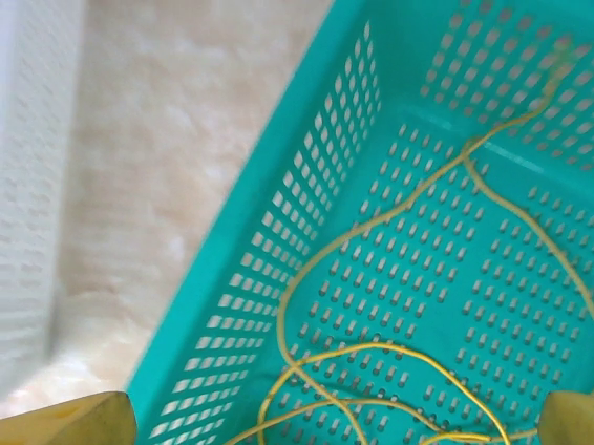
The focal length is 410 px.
To place the white basket at 40,30 at the teal basket at 400,79, which direction across the image would it travel, left or right?
right
Would a 300 millimeters advance of the gripper push its fingertips past the spot where they're even with the white basket at 40,30? (Y/N)
Y
